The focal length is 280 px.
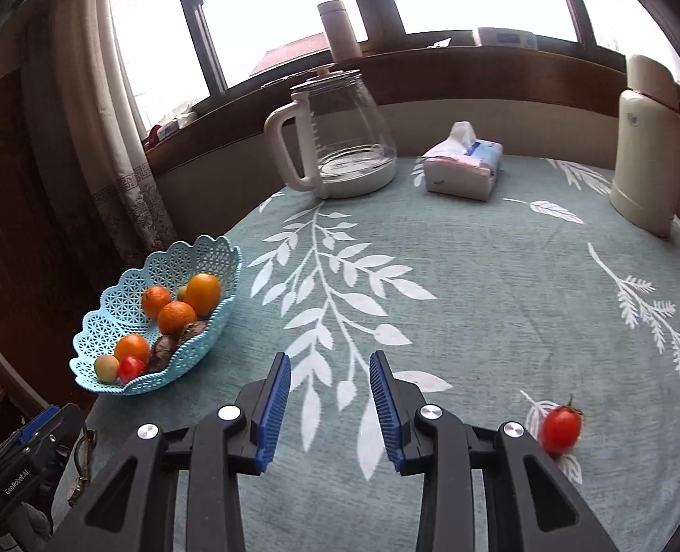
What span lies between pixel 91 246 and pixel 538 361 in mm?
1605

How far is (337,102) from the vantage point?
1.152ft

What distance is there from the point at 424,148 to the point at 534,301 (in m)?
0.456

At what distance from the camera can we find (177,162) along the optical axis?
765 millimetres

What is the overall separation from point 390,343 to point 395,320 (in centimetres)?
2.3

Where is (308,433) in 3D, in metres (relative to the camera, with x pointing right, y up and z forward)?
(-0.020, -0.102, 0.160)

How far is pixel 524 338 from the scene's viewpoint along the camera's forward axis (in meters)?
0.170

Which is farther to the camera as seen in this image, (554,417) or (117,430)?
(117,430)

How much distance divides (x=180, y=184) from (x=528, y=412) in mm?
1040

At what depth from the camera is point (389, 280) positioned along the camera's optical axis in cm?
25.2

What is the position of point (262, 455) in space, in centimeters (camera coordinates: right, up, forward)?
(-2.1, -4.8, 6.2)

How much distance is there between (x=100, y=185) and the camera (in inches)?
28.46

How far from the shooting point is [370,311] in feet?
0.754

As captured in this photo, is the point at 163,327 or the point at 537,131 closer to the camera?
the point at 163,327

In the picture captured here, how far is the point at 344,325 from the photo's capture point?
8.87 inches

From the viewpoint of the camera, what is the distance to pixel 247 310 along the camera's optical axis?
0.266 m

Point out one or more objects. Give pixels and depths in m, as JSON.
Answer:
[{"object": "basket", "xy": [104, 316], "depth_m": 0.246}]

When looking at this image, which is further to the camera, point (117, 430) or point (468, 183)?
point (468, 183)
